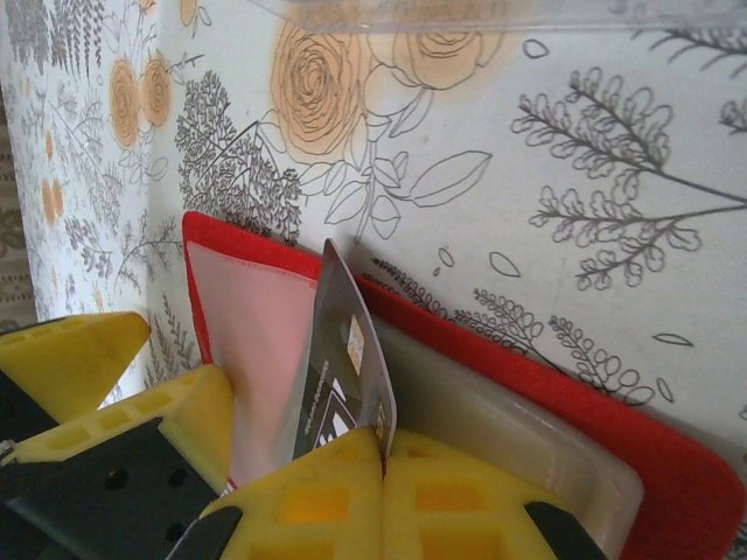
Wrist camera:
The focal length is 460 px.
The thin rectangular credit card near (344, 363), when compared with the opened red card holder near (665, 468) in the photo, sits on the left.
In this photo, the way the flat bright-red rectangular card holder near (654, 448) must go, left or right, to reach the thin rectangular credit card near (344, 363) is left.
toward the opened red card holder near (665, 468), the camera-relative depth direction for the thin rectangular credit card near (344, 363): closer
